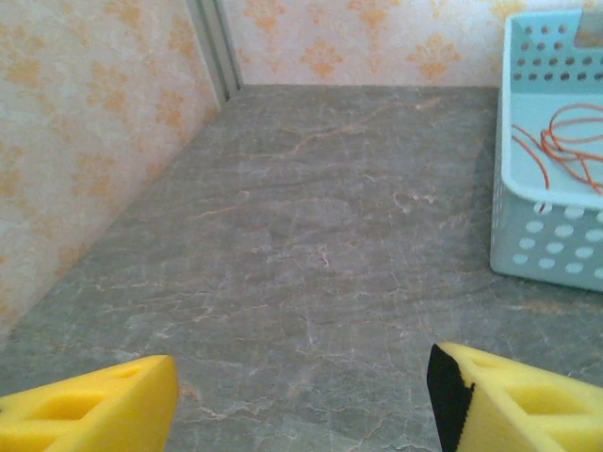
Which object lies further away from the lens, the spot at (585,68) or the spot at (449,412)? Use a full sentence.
Between the spot at (585,68) and the spot at (449,412), the object deeper in the scene is the spot at (585,68).

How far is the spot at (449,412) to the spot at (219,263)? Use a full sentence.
In the real scene, the spot at (449,412) and the spot at (219,263) are separated by 25.3 cm, point to point.

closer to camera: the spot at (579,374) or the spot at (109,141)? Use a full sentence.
For the spot at (579,374) versus the spot at (109,141), closer to the camera is the spot at (579,374).

